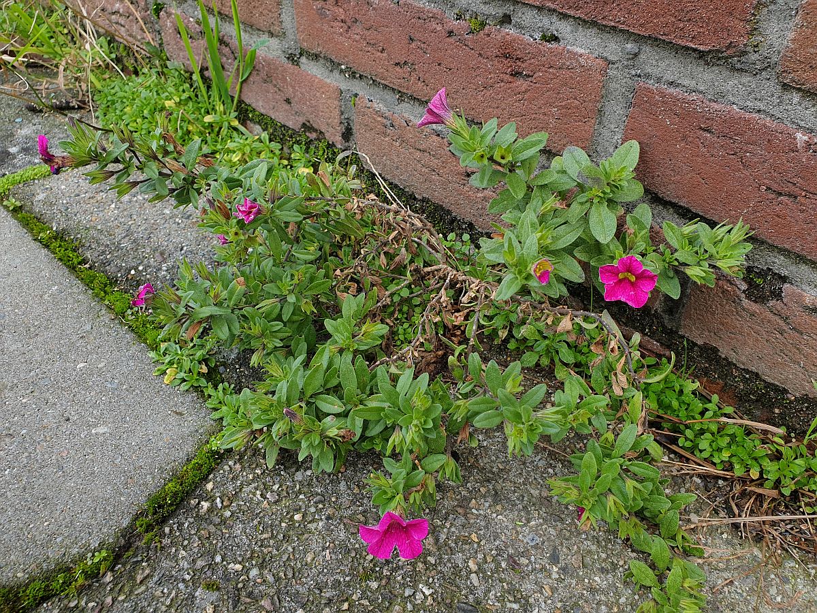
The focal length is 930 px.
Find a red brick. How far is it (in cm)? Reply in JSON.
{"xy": [273, 85], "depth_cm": 69.2}
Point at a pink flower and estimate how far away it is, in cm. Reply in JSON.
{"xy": [395, 536], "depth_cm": 45.3}
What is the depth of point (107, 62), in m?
0.806
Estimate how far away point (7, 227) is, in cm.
64.0
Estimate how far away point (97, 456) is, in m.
0.507
